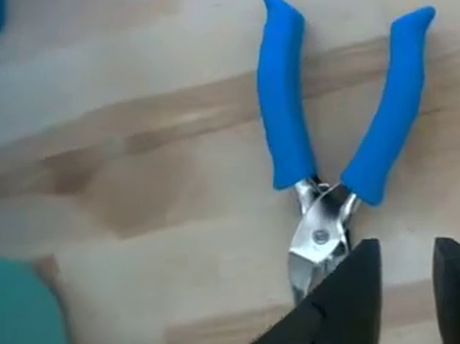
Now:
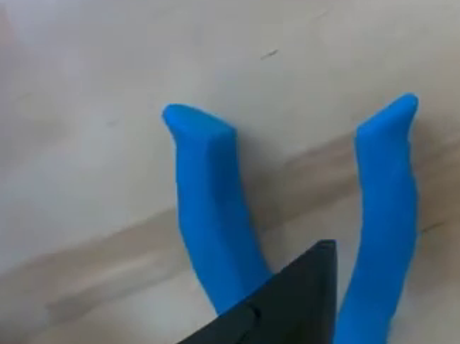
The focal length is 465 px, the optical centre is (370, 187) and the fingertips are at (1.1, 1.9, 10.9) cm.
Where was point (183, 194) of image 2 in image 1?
[262, 60]
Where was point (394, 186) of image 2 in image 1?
[410, 70]
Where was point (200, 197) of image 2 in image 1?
[274, 64]
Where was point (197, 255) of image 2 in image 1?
[266, 109]
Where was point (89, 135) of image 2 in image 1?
[198, 9]
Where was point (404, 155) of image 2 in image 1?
[419, 48]
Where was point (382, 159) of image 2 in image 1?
[405, 48]
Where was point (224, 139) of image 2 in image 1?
[298, 22]
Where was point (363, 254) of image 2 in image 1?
[376, 120]
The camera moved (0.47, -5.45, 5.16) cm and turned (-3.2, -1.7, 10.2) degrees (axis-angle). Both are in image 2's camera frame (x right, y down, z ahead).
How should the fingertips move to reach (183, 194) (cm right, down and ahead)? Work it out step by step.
Match in image 1: (262, 60)
Lens distortion: small
Without the rotation = (262, 60) rotated by (3.2, 1.7, -10.2) degrees = (252, 53)
Disparity in y = 53 - 194 = -141 px
Pixels from centre = 53 - 187 = -134 px
Depth = (focal length * move down - pixels from centre * move ahead) / disparity = (465 * (-5.45) - (-134) * 5.16) / (-141) = (-2534.25 - (-691.44)) / (-141) = -1842.81 / (-141) = 13.1 cm
Right of the camera = (x - centre x) * depth / focal length = (183 - 370) * 13.1 / 465 = -5.3 cm
Down from the camera = (y - centre y) * depth / focal length = (194 - 187) * 13.1 / 465 = 0.2 cm
From the fingertips = (right, down, depth) - fingertips = (-5.3, 0.2, 13.1) - (1.1, 1.9, 10.9) = (-6.4, -1.7, 2.2) cm
Between the fingers? no
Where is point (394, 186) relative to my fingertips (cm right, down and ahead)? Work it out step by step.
Match in image 1: (410, 70)
Lens distortion: small
Without the rotation = (410, 70) rotated by (3.2, 1.7, -10.2) degrees = (401, 35)
Disparity in y = 35 - 186 = -151 px
Pixels from centre = 35 - 187 = -152 px
Depth = (focal length * move down - pixels from centre * move ahead) / disparity = (465 * (-5.45) - (-152) * 5.16) / (-151) = (-2534.25 - (-784.32)) / (-151) = -1749.93 / (-151) = 11.6 cm
Right of the camera = (x - centre x) * depth / focal length = (394 - 370) * 11.6 / 465 = 0.6 cm
Down from the camera = (y - centre y) * depth / focal length = (186 - 187) * 11.6 / 465 = 0.0 cm
From the fingertips = (right, down, depth) - fingertips = (0.6, 0.0, 11.6) - (1.1, 1.9, 10.9) = (-0.5, -1.9, 0.7) cm
Between the fingers? maybe
